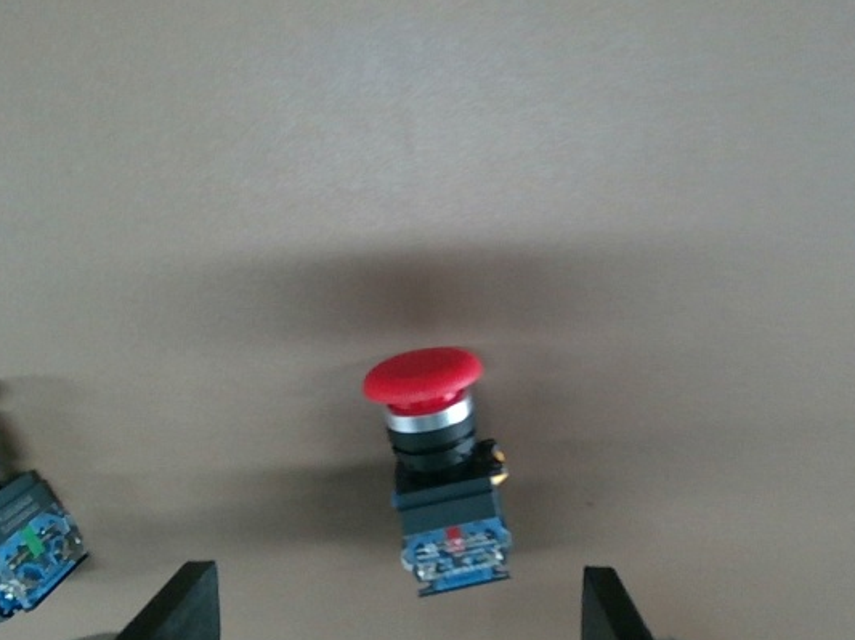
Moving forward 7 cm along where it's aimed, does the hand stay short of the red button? No.
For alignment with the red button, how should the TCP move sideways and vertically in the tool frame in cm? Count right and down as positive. [+0.5, -4.8]
